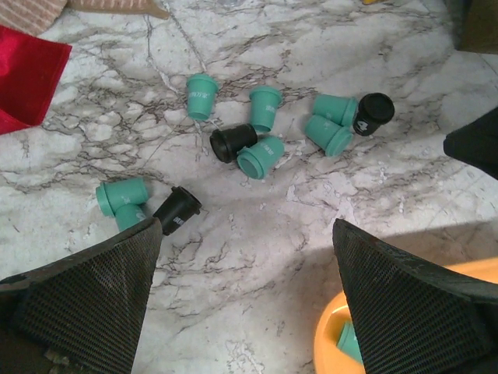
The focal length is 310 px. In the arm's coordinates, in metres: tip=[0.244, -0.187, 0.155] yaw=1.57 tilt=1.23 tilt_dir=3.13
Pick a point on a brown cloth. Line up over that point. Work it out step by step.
Brown cloth: pixel (29, 17)
Where the gripper would land: (238, 261)
Offset right in the picture ≈ -0.263 m
Offset up in the picture ≈ 0.292 m
Picture right, in the arm's axes = (cos(yaw), sin(yaw)) = (cos(1.57), sin(1.57)) = (0.001, 1.000)
Picture up, in the arm's axes = (-sin(yaw), cos(yaw)) = (-1.000, 0.001)
Move = offset right × picture right + offset up × picture up = -0.263 × (0.001, 1.000) + 0.292 × (-1.000, 0.001) = (-0.292, -0.263) m
Goal = tip + move = (0.244, -0.187) + (-0.292, -0.263) = (-0.048, -0.450) m
Length of the move = √((-0.292)² + (-0.263)²) = 0.393 m
Lined up to begin with (within 0.02 m)? 0.393 ≥ 0.02, so no
